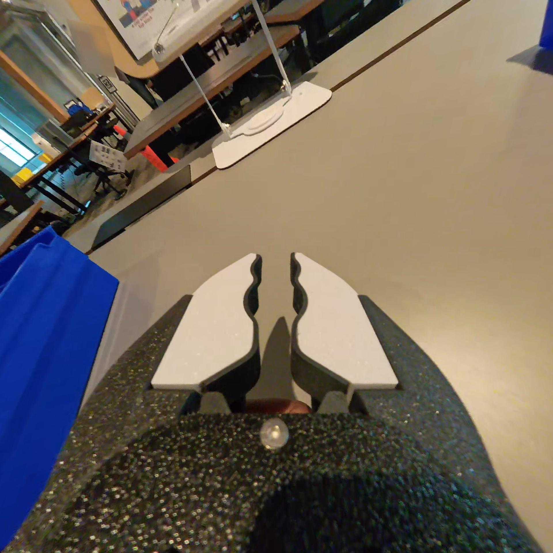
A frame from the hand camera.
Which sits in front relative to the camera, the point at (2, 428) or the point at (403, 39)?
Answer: The point at (2, 428) is nearer.
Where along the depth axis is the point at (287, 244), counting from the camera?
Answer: Maybe 234 mm.
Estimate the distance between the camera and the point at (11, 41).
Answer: Roughly 4601 mm.
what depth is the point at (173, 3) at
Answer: 342 mm from the camera.
